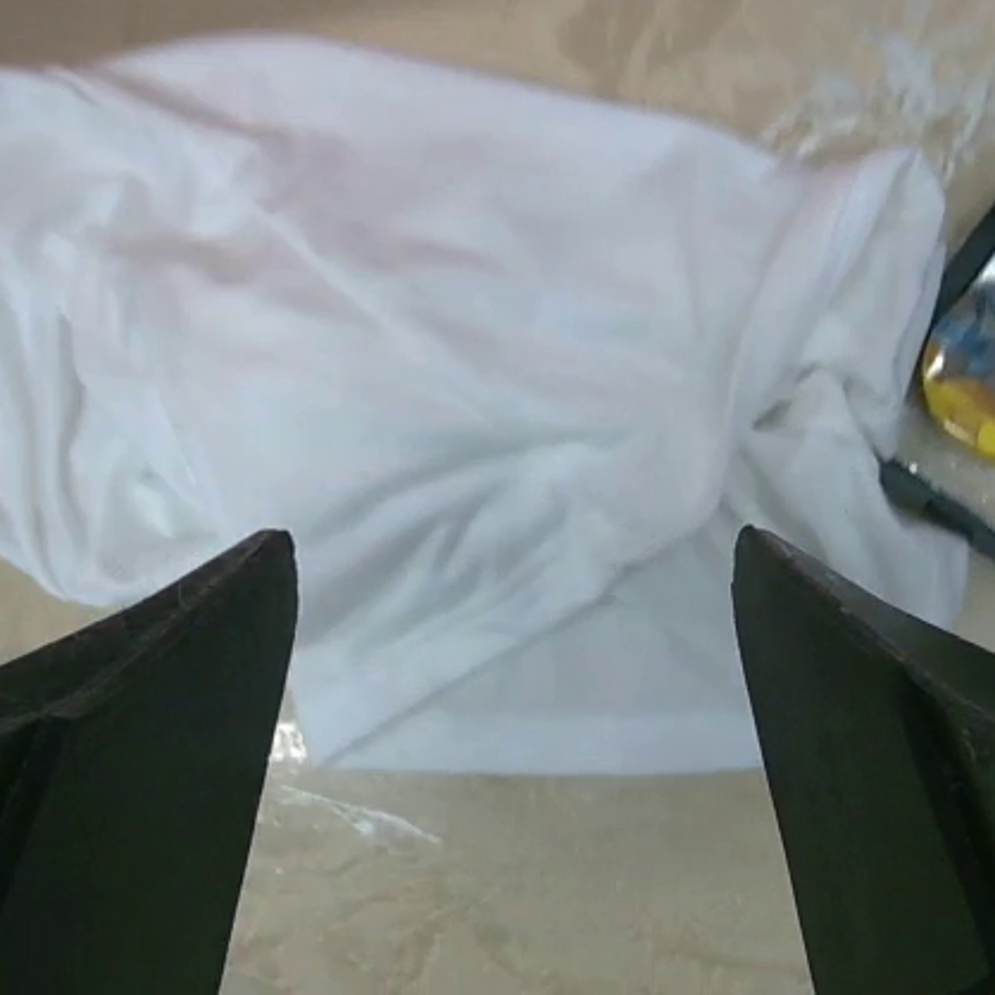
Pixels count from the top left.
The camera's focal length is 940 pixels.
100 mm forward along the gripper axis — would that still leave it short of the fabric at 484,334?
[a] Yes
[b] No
[b] No

